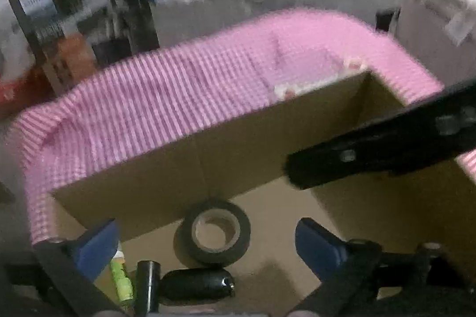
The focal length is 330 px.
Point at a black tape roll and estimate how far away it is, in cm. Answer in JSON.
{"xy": [215, 210], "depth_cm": 32.7}
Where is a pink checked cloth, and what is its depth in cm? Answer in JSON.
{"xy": [146, 102], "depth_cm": 45.5}
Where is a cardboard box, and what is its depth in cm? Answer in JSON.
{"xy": [234, 160], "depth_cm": 30.9}
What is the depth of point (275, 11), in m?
1.51
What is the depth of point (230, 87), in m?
0.47
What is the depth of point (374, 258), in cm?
8.1
